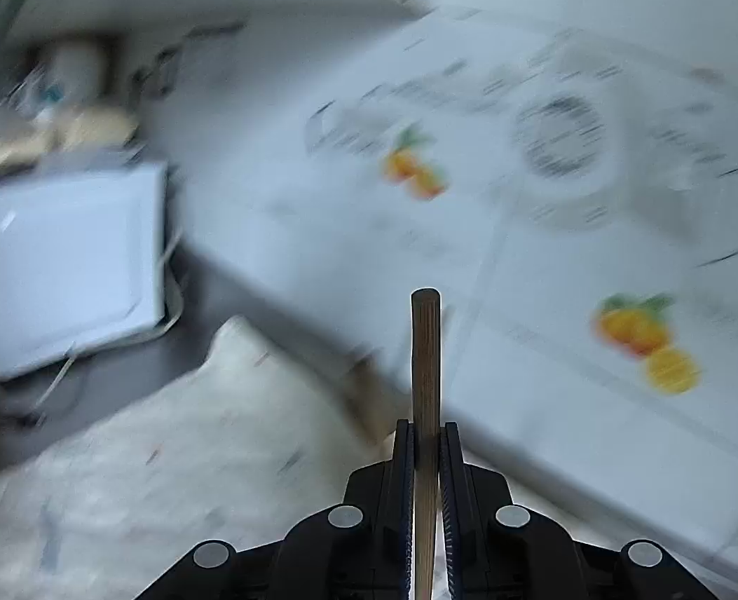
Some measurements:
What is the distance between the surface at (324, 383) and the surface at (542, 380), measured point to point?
237 millimeters

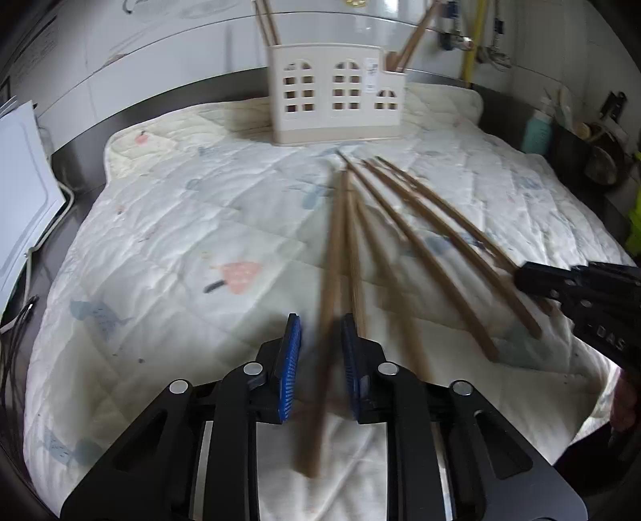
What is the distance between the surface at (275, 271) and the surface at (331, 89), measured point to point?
252 millimeters

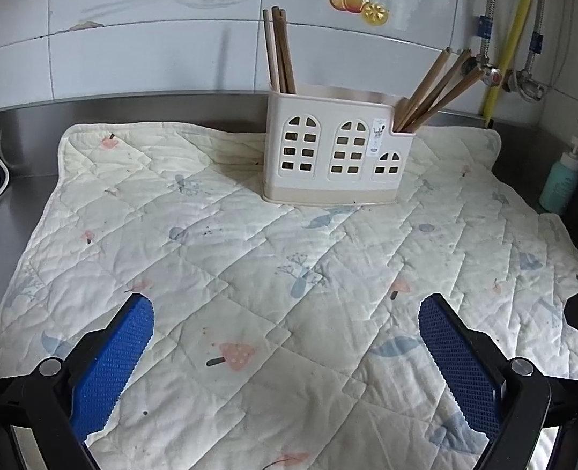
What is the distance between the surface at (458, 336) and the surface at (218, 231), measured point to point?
309 millimeters

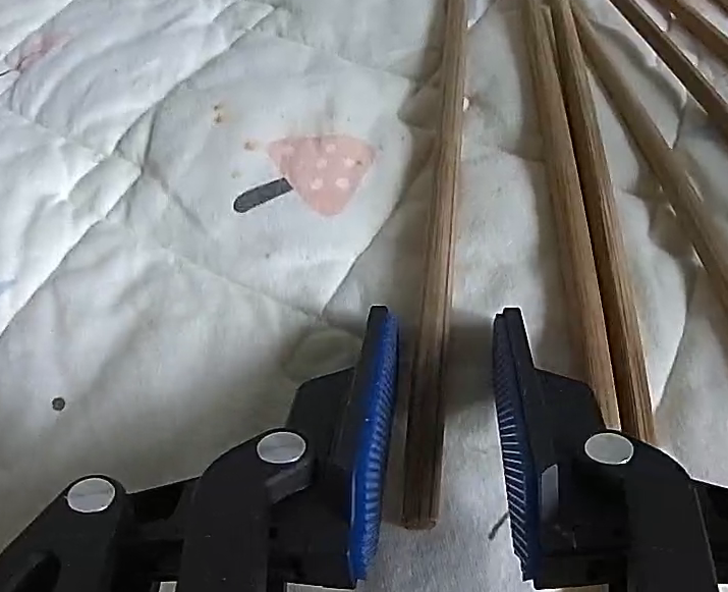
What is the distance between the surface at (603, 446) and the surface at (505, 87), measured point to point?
126 millimeters

